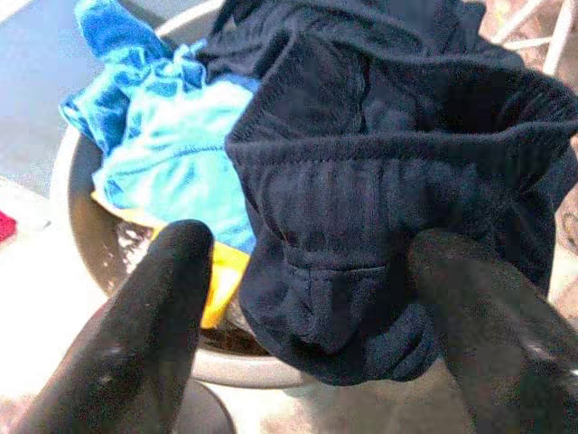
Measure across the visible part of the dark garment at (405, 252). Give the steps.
True size ≈ 15.0 cm
Opposite edges: (388, 27), (415, 376)
Apparent size = √((415 − 388)² + (376 − 27)²) = 350 px
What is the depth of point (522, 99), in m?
0.122
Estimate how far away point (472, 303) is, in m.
0.071
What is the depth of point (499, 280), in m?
0.070
